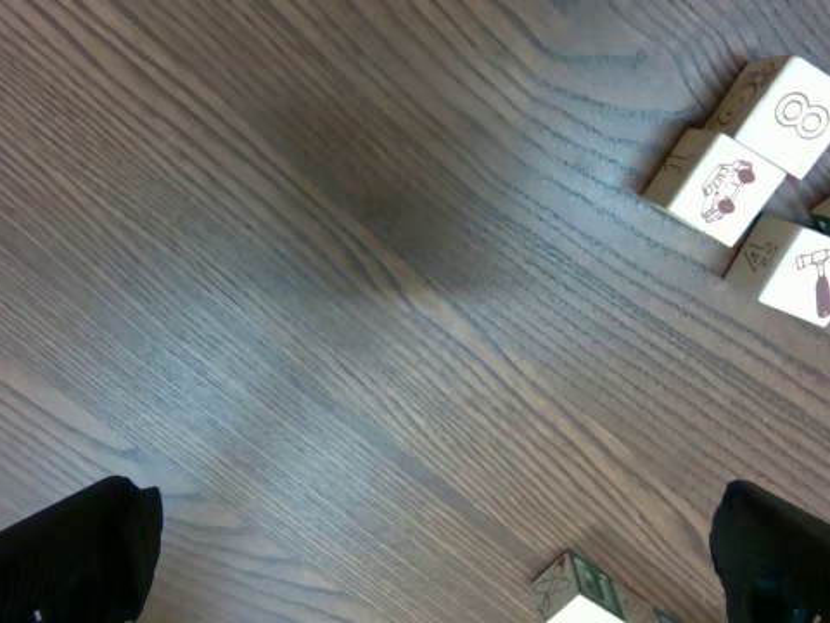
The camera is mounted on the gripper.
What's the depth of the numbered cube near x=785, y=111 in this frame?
Roughly 18.6 centimetres from the viewpoint.
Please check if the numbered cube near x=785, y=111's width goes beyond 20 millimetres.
yep
